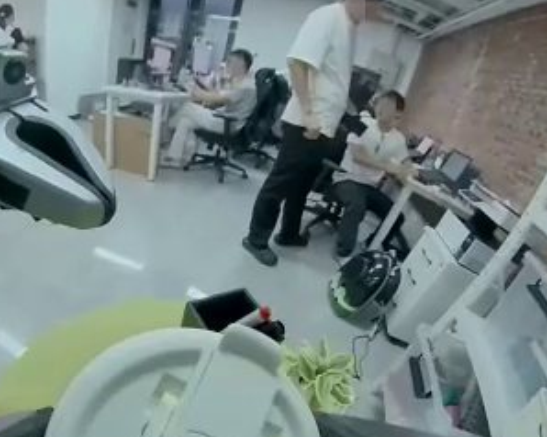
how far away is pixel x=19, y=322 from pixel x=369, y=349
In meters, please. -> 1.81 m
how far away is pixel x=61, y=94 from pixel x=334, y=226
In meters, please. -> 4.18 m
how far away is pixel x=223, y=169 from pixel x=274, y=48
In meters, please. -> 2.94 m
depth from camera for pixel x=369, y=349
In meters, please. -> 1.47 m
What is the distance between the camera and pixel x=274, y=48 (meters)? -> 4.59 m
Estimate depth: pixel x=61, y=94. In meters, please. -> 3.33 m
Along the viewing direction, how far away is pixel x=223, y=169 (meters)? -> 2.90 m
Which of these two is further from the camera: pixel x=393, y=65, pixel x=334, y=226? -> pixel x=393, y=65
